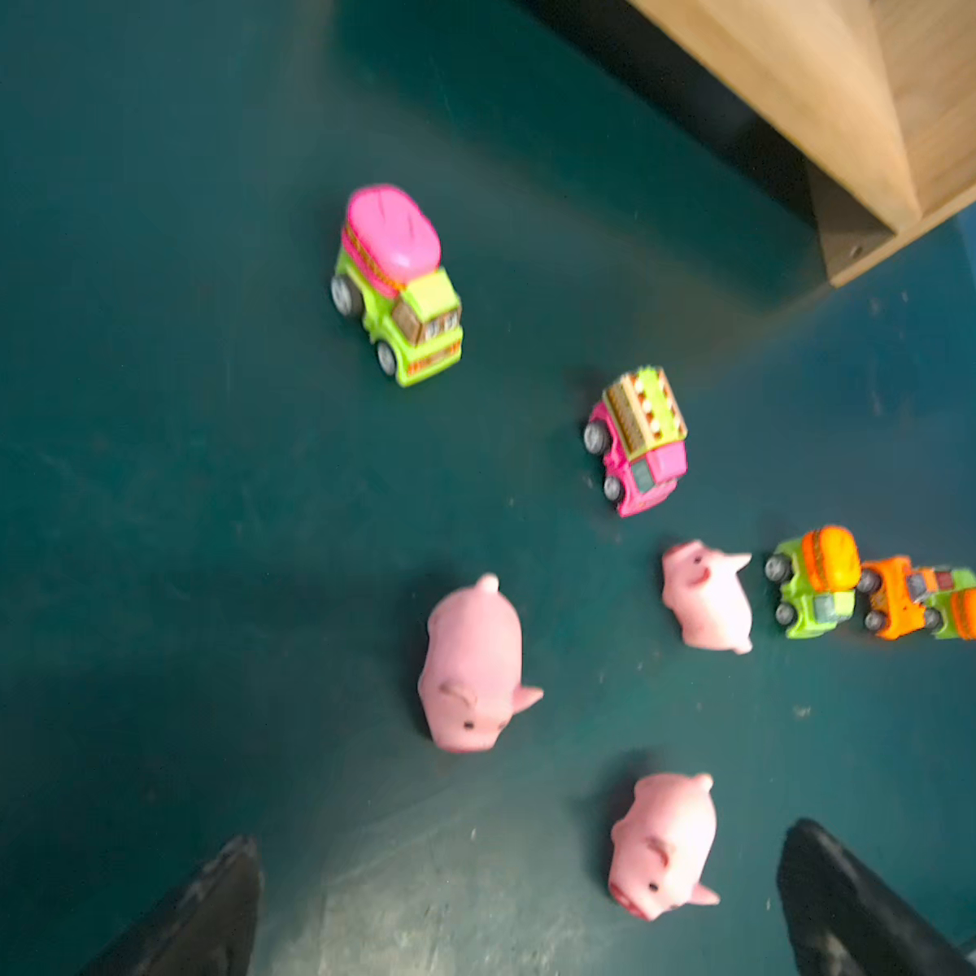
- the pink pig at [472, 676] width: 3.2cm.
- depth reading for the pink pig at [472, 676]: 15.6cm.
